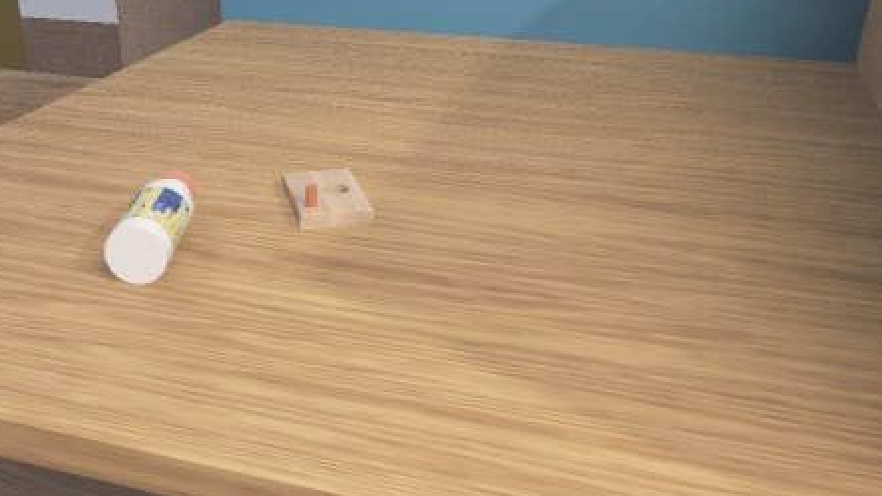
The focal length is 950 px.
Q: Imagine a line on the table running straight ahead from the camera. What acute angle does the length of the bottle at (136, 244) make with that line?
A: 2 degrees
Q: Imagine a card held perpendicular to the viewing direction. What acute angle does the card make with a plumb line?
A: 25 degrees
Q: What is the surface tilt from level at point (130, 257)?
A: 90 degrees
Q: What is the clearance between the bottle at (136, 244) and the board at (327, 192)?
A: 74 mm
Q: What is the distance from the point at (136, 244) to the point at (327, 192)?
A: 196 mm
